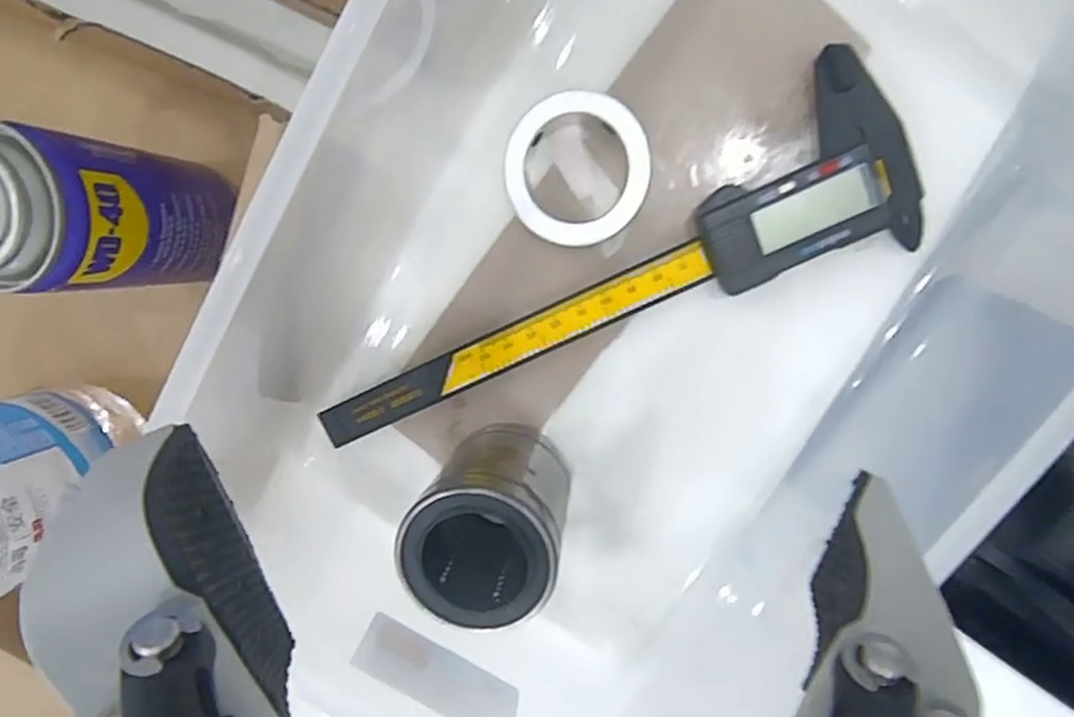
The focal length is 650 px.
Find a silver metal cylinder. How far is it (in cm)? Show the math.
Position in the image: (475, 550)
Endpoints: (432, 483), (555, 577)
Size in the image = sqrt((555 - 432)^2 + (577 - 483)^2) = 155 px
Actual size ≈ 4.7 cm
Depth = focal length * actual size / size in the image = 650 * 4.7 / 155 = 19.7 cm
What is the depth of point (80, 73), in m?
0.23
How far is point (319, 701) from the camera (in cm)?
18.7
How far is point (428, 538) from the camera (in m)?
0.20
